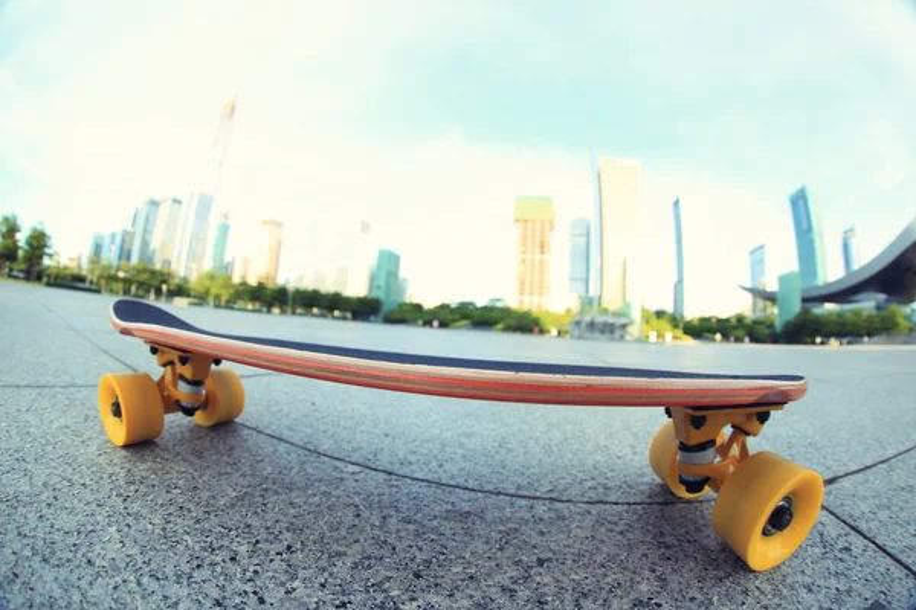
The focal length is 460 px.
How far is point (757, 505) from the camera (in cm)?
27.9
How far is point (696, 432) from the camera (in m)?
0.316
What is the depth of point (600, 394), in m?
0.256
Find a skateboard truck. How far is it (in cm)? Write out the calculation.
Position in the image: (738, 479)
Edges: (666, 409), (802, 540)
Apparent span = √((802 − 666)² + (540 − 409)²) = 189 px
True span ≈ 12.0 cm
Distance from the camera = focal length × true span ÷ apparent span = 460 × 12.0 ÷ 189 = 29.2 cm
